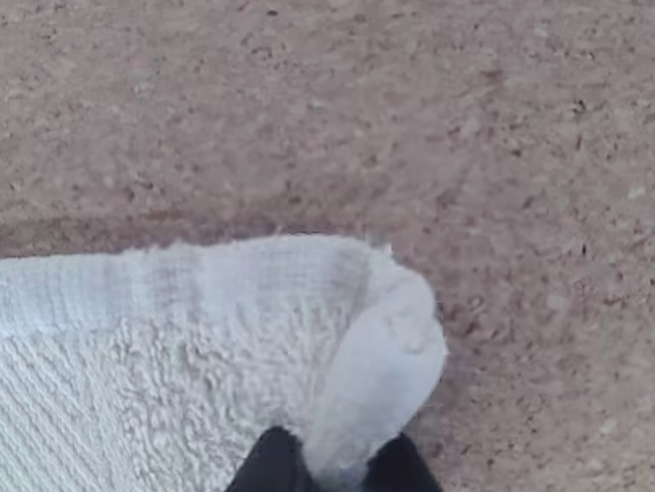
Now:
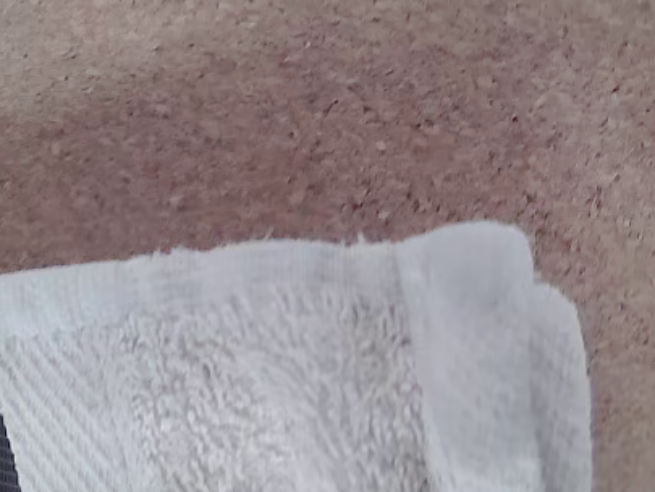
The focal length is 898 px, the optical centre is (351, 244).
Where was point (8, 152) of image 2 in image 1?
out of view
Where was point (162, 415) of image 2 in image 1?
moved
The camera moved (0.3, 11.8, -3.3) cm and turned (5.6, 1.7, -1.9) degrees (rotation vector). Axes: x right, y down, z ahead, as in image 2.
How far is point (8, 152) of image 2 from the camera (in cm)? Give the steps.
Same point in image 1: out of view, so can't triangulate
Depth ~ 14.0 cm
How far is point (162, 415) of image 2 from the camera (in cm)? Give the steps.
Same point in image 1: it moved, so can't triangulate
Depth ~ 13.9 cm
